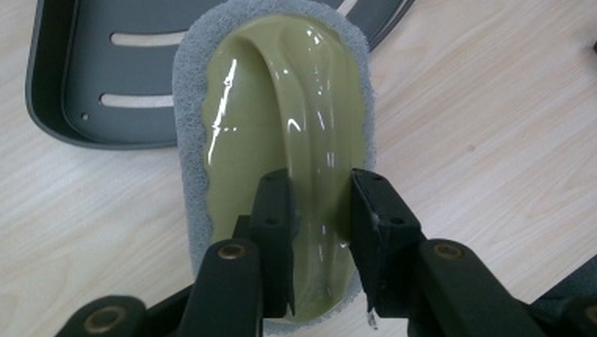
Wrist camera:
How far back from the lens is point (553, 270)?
30.3 cm
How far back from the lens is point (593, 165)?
30.2 cm
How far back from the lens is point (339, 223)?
11.2 cm
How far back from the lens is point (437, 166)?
27.2 cm
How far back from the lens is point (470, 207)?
28.1 cm
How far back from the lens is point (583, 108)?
29.5 cm
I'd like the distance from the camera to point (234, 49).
12.2 cm
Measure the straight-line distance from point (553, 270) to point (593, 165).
9.8 cm
